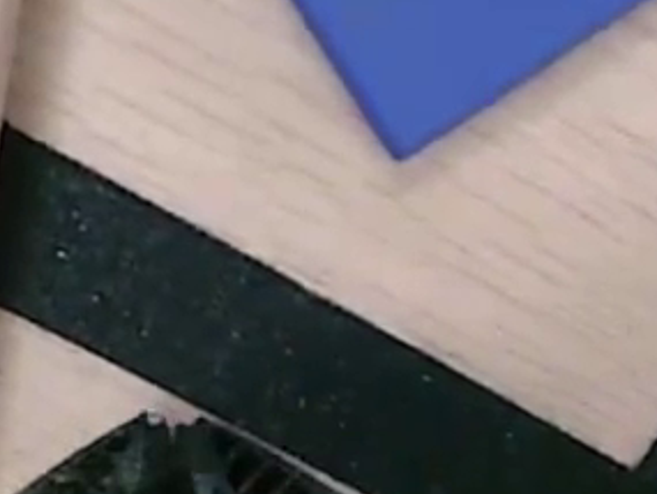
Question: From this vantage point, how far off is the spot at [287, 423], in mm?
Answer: 121

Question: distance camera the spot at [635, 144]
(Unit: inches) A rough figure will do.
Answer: 5

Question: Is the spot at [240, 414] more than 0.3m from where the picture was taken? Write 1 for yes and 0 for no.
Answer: 0

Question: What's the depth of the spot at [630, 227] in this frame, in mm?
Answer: 118

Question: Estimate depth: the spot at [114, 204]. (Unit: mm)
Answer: 112

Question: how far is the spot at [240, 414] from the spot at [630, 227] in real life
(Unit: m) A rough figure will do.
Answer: 0.05

